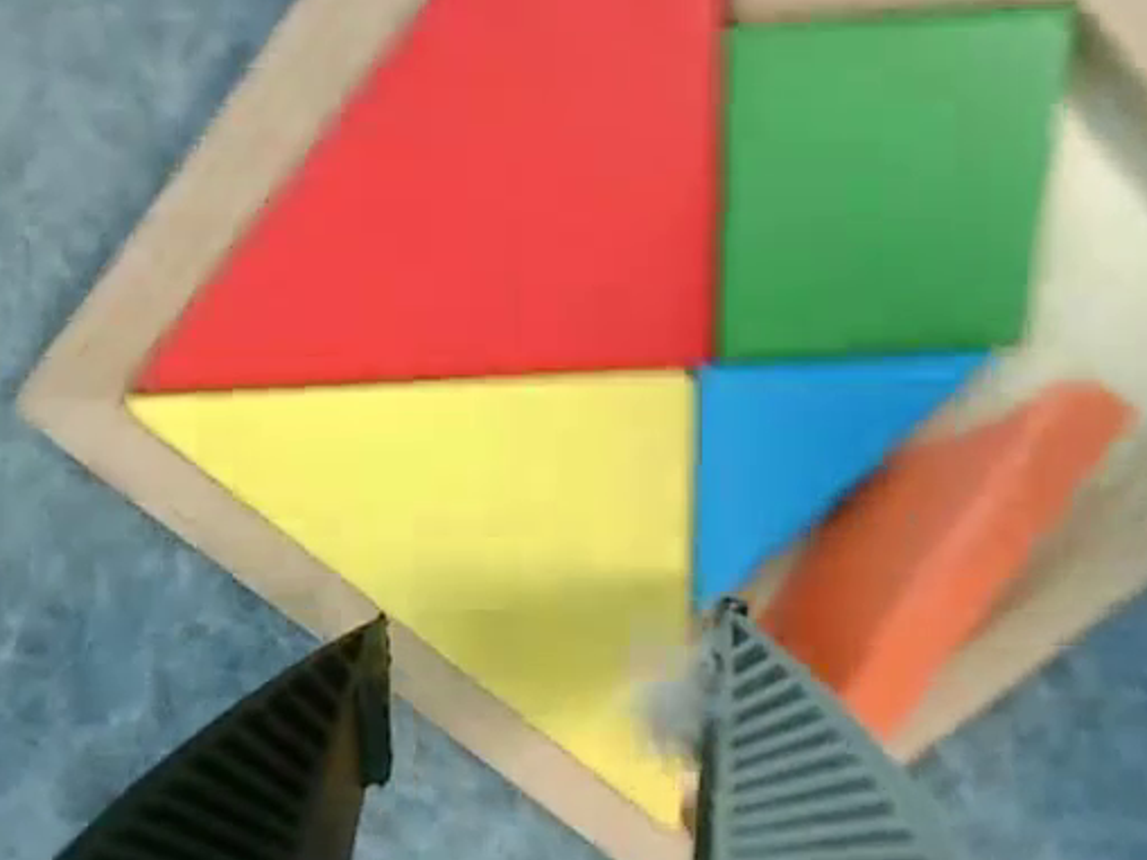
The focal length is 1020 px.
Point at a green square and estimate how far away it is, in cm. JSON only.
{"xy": [888, 141], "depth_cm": 10.9}
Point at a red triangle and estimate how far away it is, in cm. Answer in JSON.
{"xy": [502, 208], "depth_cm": 11.4}
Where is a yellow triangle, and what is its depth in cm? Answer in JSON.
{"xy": [511, 513], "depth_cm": 12.9}
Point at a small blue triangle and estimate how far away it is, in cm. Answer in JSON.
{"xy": [793, 432], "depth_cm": 12.2}
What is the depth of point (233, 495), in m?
0.13
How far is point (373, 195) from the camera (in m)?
0.12
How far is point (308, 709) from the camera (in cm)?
11.0
